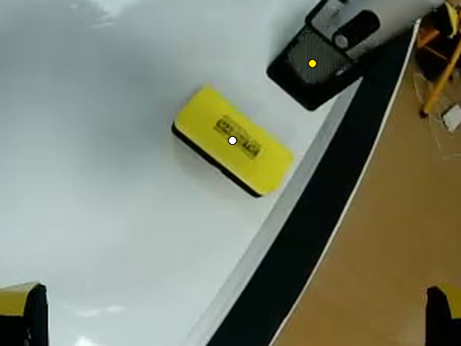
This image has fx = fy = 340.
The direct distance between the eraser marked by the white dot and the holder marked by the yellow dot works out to 113 mm.
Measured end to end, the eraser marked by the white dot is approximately 112 mm.
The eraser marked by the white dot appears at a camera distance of 301 mm.
